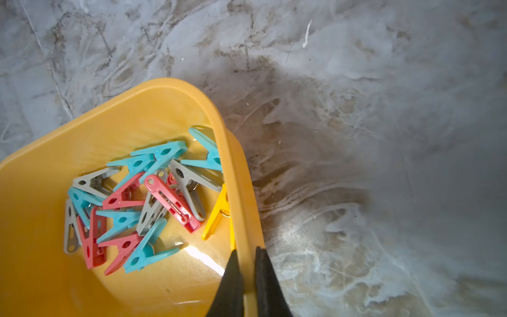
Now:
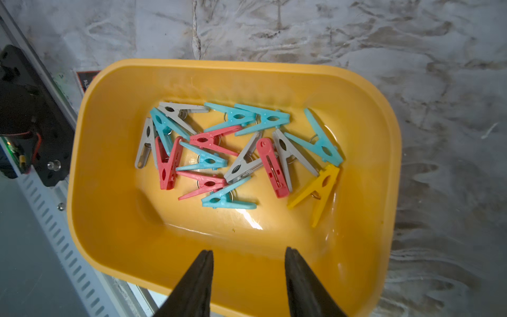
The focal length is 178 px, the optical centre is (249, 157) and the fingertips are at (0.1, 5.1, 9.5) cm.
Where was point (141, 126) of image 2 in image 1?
[63, 209]
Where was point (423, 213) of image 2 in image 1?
[287, 151]
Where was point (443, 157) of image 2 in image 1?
[279, 86]
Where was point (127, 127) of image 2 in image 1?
[53, 215]
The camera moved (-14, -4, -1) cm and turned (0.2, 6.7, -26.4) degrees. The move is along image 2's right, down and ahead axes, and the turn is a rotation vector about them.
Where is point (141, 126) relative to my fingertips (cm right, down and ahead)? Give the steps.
Match in image 1: (63, 209)
Lens distortion: small
With the camera's turn undone = (63, 209) rotated by (-0.2, -6.7, 26.4) degrees = (9, 111)
Disparity in x = 9 - 141 = -132 px
Pixels from centre = 9 - 249 = -240 px
Depth = (focal length · move right - pixels from centre · move ahead) / disparity = (178 · (-14) - (-240) · (-1)) / (-132) = (-2492 - 240) / (-132) = -2732 / (-132) = 20.7 cm
Right of the camera ≈ -12.7 cm
Down from the camera ≈ -3.3 cm
From the fingertips = (right, down, depth) - fingertips = (-12.7, -3.3, 20.7) - (0.1, 5.1, 9.5) = (-12.8, -8.4, 11.2) cm
Between the fingers? no
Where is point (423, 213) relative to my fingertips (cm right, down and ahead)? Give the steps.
Match in image 1: (287, 151)
Lens distortion: small
With the camera's turn undone = (287, 151) rotated by (-0.2, -6.7, 26.4) degrees = (265, 164)
Disparity in x = 265 - 423 = -158 px
Pixels from centre = 265 - 249 = 16 px
Depth = (focal length · move right - pixels from centre · move ahead) / disparity = (178 · (-14) - 16 · (-1)) / (-158) = (-2492 - (-16)) / (-158) = -2476 / (-158) = 15.7 cm
Right of the camera ≈ 15.4 cm
Down from the camera ≈ 4.6 cm
From the fingertips = (right, down, depth) - fingertips = (15.4, 4.6, 15.7) - (0.1, 5.1, 9.5) = (15.3, -0.5, 6.2) cm
Between the fingers? no
